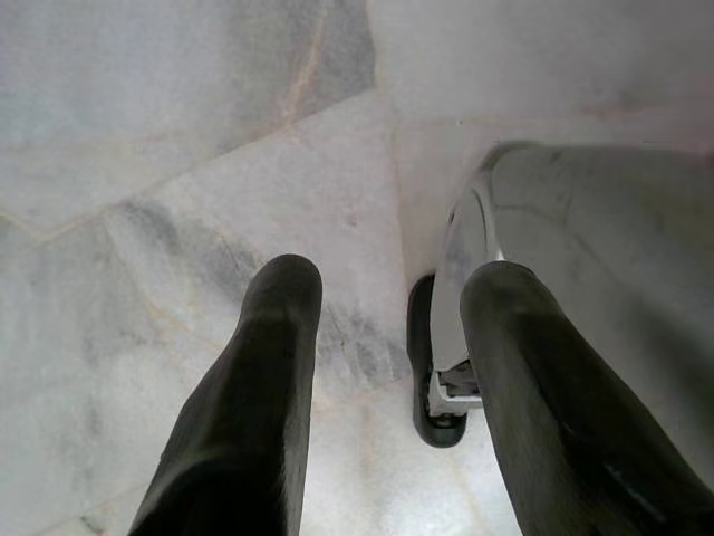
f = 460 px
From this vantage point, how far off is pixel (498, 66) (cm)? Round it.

53

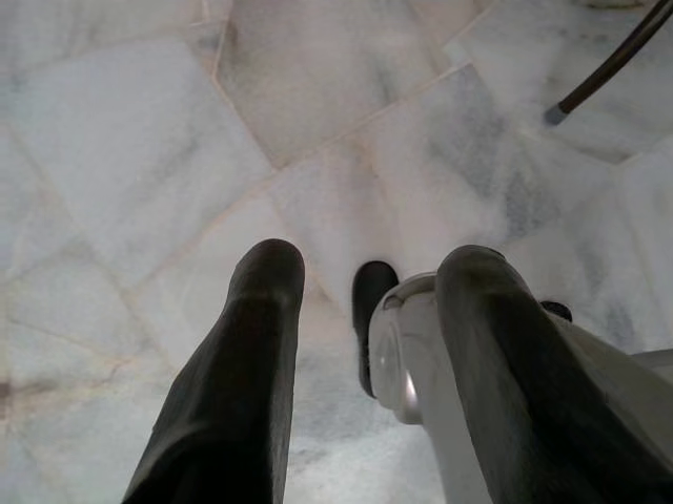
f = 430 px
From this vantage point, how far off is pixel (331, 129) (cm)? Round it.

63

